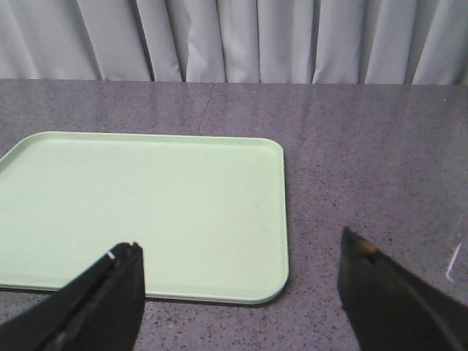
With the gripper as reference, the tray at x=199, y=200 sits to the left.
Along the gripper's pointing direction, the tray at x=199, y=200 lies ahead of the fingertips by 0.284 m.
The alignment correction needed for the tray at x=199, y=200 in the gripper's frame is 0.043 m left and 0.115 m down.
